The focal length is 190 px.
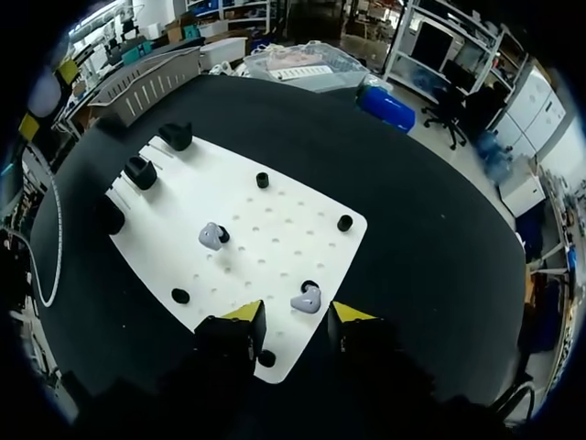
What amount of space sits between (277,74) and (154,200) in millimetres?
590

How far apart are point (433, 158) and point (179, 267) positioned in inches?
13.69

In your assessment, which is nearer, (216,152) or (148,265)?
(148,265)

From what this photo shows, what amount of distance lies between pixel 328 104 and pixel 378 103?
922 millimetres

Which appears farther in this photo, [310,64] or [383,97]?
[383,97]

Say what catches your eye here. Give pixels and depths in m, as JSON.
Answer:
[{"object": "earbud", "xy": [307, 299], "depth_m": 0.106}]

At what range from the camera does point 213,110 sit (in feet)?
0.76

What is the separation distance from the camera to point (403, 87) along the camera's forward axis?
6.291 ft

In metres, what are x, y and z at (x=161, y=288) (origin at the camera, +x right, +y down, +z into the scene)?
(-0.116, 0.050, 0.131)

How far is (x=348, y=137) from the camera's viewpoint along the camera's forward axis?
0.713 feet

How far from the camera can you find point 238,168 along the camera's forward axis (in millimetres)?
178

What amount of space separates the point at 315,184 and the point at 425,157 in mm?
184

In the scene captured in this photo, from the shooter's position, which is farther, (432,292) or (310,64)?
(310,64)

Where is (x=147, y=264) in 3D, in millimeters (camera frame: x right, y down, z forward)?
(-137, 31, 136)

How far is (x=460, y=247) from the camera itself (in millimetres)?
170

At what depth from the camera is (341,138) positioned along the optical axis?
0.705ft

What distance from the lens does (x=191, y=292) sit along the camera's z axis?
13.2 centimetres

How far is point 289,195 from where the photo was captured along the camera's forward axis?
169mm
